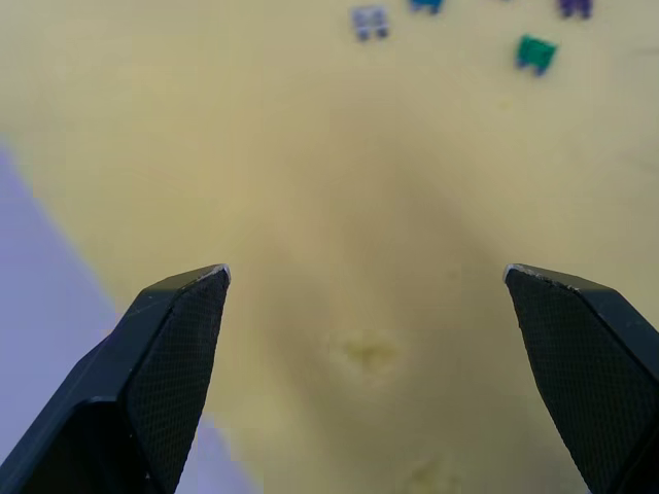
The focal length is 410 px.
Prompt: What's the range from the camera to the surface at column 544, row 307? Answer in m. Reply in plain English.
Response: Relative to the camera, the surface at column 544, row 307 sits at a depth of 0.085 m.

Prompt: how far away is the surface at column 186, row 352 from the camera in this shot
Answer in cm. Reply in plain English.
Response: The surface at column 186, row 352 is at a depth of 7.6 cm.

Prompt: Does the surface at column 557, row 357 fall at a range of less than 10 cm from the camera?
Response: yes

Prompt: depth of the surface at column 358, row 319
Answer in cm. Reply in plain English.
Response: The surface at column 358, row 319 has a depth from the camera of 14.3 cm.

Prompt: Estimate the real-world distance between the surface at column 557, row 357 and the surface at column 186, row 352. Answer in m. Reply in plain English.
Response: The surface at column 186, row 352 lies at a distance from the surface at column 557, row 357 of about 0.072 m.

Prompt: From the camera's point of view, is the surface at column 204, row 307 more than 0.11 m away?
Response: no

